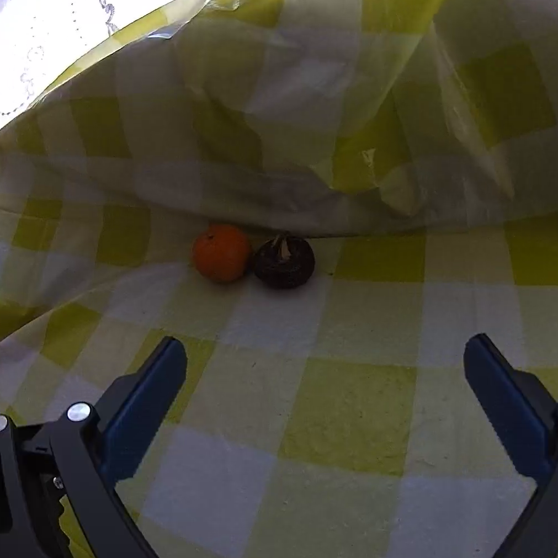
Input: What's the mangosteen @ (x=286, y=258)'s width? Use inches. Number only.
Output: 1.5
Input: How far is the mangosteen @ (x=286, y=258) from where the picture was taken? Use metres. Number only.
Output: 0.202
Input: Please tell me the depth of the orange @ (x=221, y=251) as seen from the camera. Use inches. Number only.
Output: 8.4
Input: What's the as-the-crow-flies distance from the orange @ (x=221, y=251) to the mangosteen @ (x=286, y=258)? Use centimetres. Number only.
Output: 4.5
